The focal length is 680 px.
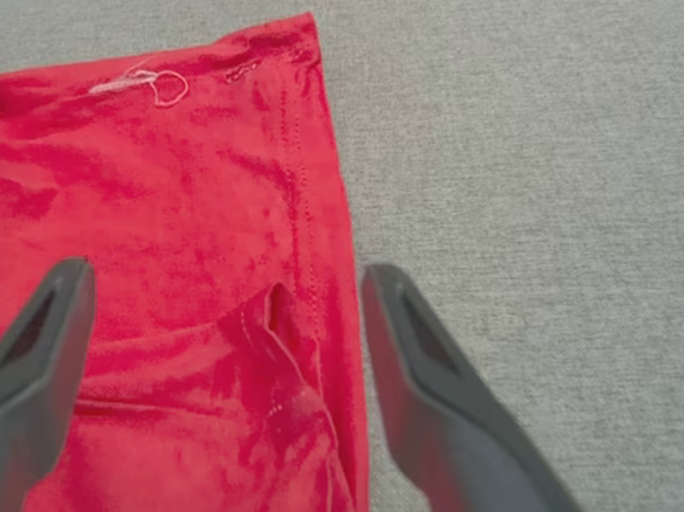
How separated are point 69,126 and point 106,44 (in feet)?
0.223

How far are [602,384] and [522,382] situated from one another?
1.9 cm

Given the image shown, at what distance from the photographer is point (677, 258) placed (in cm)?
21.3

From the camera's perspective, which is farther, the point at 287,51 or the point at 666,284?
the point at 287,51

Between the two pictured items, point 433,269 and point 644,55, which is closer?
point 433,269

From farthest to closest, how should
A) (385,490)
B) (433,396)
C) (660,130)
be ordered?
(660,130) → (385,490) → (433,396)

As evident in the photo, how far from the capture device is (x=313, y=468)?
0.154 m

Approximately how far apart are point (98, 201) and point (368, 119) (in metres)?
0.101

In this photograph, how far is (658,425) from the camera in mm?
182

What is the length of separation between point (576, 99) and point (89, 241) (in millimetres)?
177

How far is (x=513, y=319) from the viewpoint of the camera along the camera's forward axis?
0.650 feet

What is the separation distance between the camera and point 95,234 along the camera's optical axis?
20.7 cm

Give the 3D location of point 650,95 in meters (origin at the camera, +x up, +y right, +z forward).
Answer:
(0.057, 0.106, 0.258)

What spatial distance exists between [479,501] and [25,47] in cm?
29.0

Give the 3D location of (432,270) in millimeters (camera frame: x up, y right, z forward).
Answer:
(-4, 25, 207)

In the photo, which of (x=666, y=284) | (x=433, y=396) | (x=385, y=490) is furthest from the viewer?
(x=666, y=284)

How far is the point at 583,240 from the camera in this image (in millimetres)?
216

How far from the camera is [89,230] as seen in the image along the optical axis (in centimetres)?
20.8

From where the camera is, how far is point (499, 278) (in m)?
0.206

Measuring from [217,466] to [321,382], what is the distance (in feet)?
0.107

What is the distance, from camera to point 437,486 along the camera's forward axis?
3.27 inches

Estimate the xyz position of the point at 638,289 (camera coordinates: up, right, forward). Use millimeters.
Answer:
(-9, 80, 206)
